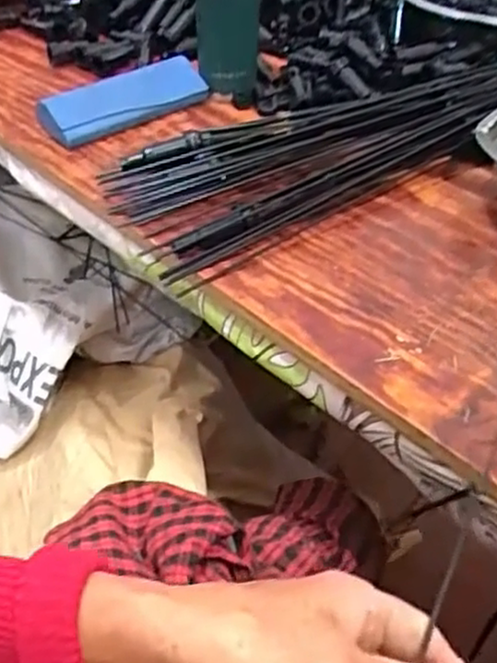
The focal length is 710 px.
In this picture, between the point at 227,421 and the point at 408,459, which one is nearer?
the point at 408,459

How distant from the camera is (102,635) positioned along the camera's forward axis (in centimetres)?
28.3

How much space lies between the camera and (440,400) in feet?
1.482

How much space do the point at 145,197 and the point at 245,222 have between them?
0.315 feet

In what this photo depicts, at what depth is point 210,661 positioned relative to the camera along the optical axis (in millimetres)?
274

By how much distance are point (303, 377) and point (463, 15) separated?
1.504 feet

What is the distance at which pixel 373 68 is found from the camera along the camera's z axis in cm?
72.4

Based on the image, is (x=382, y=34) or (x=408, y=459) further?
(x=382, y=34)

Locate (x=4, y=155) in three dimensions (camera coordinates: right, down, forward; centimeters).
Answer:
(-24.5, -17.7, 69.8)

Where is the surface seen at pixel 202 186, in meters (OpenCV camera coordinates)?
(-0.039, -0.121, 0.594)

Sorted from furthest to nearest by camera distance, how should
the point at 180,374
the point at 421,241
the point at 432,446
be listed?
the point at 180,374
the point at 421,241
the point at 432,446

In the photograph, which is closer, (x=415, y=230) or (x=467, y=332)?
(x=467, y=332)

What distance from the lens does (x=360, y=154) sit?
0.611 meters

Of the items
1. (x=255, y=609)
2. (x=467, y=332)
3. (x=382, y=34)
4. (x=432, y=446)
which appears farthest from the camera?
(x=382, y=34)

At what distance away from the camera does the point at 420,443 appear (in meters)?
0.441

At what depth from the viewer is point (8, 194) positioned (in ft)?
3.813

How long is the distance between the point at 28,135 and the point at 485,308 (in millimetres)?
455

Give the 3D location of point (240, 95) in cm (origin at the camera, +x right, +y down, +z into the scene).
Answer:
(-0.9, -23.9, 72.2)

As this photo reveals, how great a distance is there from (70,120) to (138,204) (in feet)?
0.458

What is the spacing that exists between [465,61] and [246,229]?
1.113 ft

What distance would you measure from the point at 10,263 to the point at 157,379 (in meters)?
0.326

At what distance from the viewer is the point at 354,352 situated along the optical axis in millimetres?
482

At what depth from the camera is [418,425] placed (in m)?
0.435
